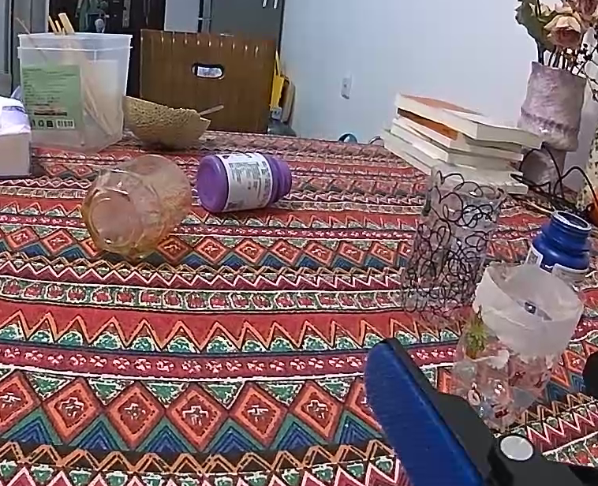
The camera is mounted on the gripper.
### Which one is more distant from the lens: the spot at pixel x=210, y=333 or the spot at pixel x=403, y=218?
The spot at pixel x=403, y=218.

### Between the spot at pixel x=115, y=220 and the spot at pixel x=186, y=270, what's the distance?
Roughly 0.074 metres.

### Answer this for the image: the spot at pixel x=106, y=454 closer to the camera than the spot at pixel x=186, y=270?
Yes.

